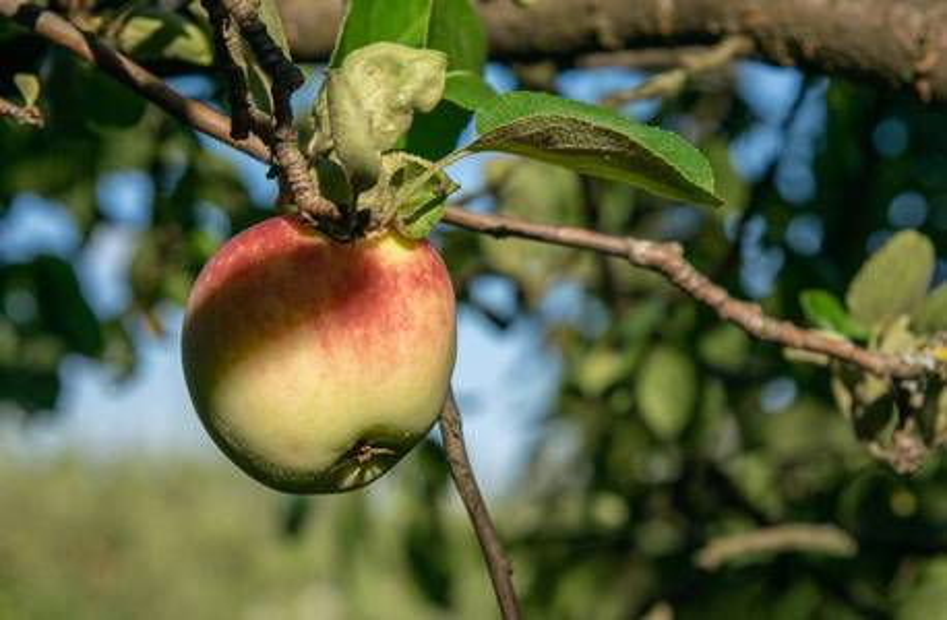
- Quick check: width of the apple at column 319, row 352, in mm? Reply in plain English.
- To grasp the apple at column 319, row 352, the gripper must open about 74 mm.
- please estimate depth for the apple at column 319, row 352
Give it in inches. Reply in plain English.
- Seen from the camera, the apple at column 319, row 352 lies at a depth of 14.9 in.
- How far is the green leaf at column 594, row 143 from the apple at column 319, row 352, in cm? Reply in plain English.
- Between the green leaf at column 594, row 143 and the apple at column 319, row 352, the distance is 9.0 cm.
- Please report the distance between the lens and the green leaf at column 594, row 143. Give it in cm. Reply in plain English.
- In this image, the depth of the green leaf at column 594, row 143 is roughly 36.2 cm.
